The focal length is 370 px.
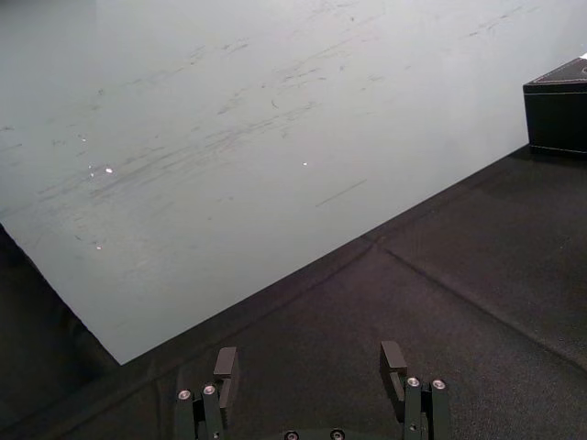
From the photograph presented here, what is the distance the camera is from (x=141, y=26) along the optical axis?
58.0 centimetres

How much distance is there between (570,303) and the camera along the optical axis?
31.0 centimetres

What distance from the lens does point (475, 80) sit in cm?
73.1

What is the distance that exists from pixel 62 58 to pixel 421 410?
704 millimetres

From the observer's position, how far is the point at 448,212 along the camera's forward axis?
574 mm

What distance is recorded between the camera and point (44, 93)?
592mm

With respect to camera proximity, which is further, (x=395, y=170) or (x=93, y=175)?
(x=395, y=170)

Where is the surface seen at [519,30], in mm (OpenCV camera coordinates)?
(448, -381, 724)

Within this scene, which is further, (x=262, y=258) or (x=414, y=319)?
(x=262, y=258)

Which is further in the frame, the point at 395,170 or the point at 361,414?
the point at 395,170

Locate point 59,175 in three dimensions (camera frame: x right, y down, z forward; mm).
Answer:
(-403, -76, 613)

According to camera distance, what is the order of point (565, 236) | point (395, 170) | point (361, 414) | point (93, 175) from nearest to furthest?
point (361, 414) < point (565, 236) < point (93, 175) < point (395, 170)

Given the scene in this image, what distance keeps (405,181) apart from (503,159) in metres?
0.180

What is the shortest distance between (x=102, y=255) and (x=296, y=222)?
1.172 feet

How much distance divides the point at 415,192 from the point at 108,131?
0.595 m

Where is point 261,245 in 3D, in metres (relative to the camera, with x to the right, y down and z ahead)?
(-0.067, 0.048, 0.700)

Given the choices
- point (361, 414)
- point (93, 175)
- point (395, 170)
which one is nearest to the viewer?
point (361, 414)

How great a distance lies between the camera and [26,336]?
582 millimetres

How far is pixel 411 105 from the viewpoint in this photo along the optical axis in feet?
2.312

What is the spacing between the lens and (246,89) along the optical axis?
0.619 metres

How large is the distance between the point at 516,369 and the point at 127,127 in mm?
621

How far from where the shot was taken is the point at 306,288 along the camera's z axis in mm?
552

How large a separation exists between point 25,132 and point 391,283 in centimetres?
63.4
